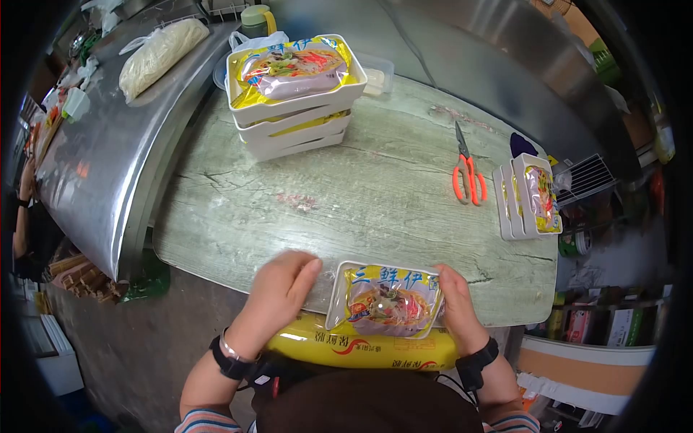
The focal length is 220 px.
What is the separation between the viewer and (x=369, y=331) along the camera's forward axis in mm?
282

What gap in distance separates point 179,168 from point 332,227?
329mm

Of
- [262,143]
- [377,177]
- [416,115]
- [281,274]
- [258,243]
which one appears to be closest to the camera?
[281,274]

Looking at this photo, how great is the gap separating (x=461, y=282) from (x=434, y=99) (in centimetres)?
42.5

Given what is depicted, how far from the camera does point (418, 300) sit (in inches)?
11.25

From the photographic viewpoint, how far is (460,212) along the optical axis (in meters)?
0.395

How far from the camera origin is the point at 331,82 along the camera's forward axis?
226 mm

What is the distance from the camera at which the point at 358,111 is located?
0.423m

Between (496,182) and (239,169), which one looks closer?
(239,169)

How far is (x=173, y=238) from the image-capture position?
31.9 centimetres

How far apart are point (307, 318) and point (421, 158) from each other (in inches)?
14.08

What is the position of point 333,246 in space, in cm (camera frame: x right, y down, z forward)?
(-1.5, 4.8, 35.6)

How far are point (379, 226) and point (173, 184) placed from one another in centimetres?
40.4

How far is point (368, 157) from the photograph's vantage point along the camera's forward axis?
1.308 ft

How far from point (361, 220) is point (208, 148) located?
0.331m

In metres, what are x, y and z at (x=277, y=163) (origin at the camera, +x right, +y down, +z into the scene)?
(-0.116, -0.093, 0.376)

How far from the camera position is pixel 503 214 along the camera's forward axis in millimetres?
389

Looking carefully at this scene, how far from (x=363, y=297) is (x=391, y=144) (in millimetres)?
286

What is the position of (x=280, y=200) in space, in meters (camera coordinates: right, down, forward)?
(-0.104, -0.026, 0.363)

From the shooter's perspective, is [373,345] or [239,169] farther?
[239,169]

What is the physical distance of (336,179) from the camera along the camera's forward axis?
0.382 m

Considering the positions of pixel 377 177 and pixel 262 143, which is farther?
pixel 377 177

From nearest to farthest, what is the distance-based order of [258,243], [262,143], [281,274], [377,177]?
[281,274] → [262,143] → [258,243] → [377,177]
